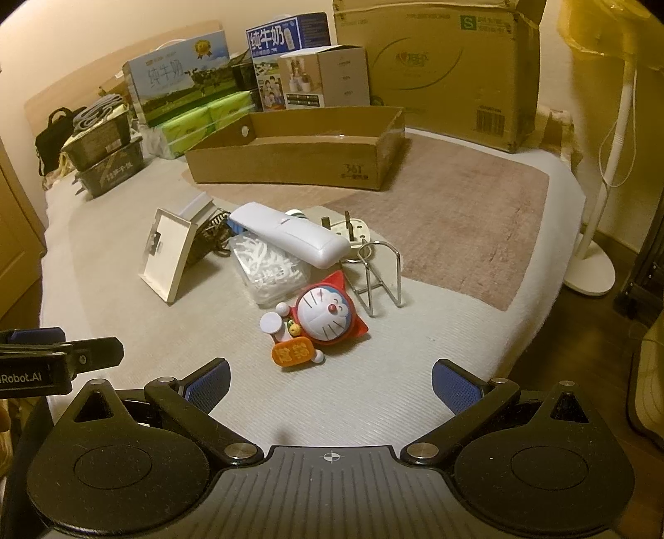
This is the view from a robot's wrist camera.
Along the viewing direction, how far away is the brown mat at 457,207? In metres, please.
Roughly 0.356 m.
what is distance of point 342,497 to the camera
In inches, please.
Roughly 1.8 in.
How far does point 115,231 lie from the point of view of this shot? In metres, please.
Roughly 0.442 m.
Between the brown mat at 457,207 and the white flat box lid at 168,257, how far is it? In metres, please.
Roughly 0.345 m.
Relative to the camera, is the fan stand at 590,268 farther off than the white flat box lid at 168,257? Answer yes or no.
Yes.
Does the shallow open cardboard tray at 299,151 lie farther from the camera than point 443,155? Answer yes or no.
No.
